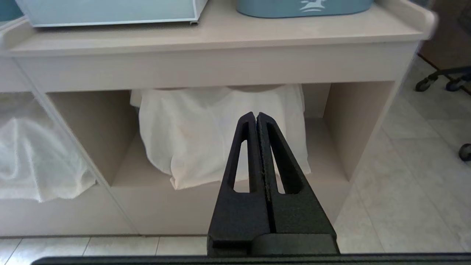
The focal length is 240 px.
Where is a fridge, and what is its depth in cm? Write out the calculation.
Pixel: (110, 11)
Edges: (24, 13), (200, 13)
Size in the image = 200 − 24 = 176 px
Physical size ≈ 38.0 cm
Depth = focal length × physical size ÷ size in the image = 240 × 38.0 ÷ 176 = 51.8 cm
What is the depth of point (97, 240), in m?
1.087
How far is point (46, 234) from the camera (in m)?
1.080
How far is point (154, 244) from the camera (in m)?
1.066
